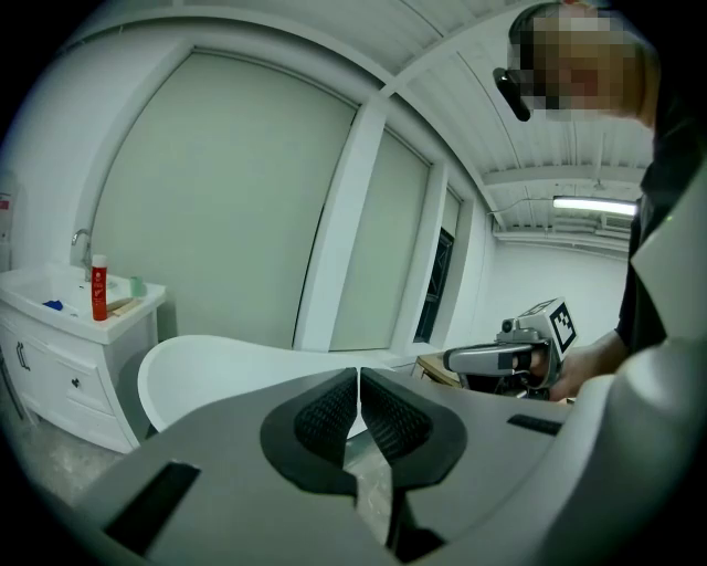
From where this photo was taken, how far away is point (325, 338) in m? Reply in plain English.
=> Somewhere near 1.09m.
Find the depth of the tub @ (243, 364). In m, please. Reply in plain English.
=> That's 0.68m.
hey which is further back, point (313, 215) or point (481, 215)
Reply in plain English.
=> Point (481, 215) sits farther back.
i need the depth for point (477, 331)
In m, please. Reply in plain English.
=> The camera is 2.53m from point (477, 331).
